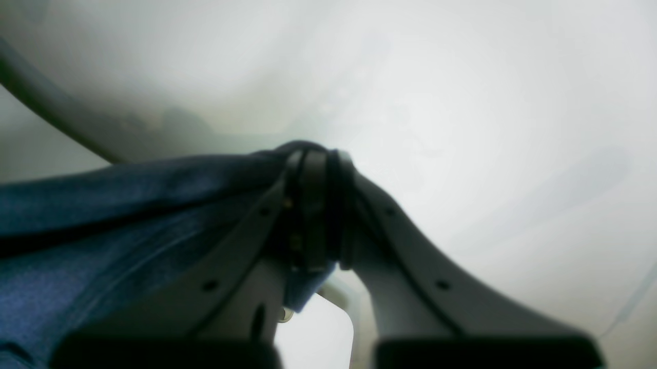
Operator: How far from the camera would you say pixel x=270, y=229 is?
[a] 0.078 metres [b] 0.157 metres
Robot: [a]
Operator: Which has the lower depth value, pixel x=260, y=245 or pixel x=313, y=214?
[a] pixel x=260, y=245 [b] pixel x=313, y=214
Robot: [a]
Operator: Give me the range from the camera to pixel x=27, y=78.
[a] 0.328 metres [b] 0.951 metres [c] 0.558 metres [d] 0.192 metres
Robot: [c]
